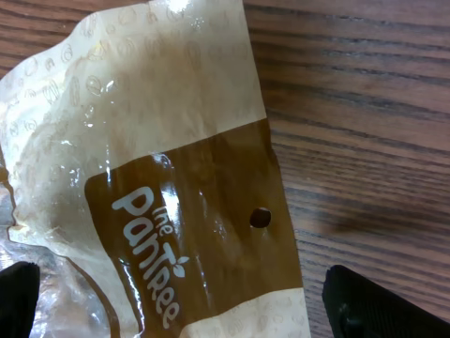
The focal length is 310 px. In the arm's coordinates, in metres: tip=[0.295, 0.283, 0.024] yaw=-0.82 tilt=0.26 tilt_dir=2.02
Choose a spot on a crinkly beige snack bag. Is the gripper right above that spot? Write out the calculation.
Crinkly beige snack bag: pixel (112, 145)
Going straight down, the gripper lands at: (190, 258)
Gap right in the image ≈ -0.023 m
Gap up in the image ≈ 0.040 m
Image right, in the arm's axes = (cos(yaw), sin(yaw)) = (cos(-0.82), sin(-0.82)) = (0.682, -0.731)
Image up, in the arm's axes = (-sin(yaw), cos(yaw)) = (0.731, 0.682)
Move = gap right · image right + gap up · image up = -0.023 · (0.682, -0.731) + 0.040 · (0.731, 0.682) = (0.014, 0.044) m
Target = tip + move = (0.295, 0.283) + (0.014, 0.044) = (0.309, 0.327) m
Distance to move = √(0.014² + 0.044²) = 0.046 m
Lined up (within 0.02 m)? 0.046 ≥ 0.02, so no
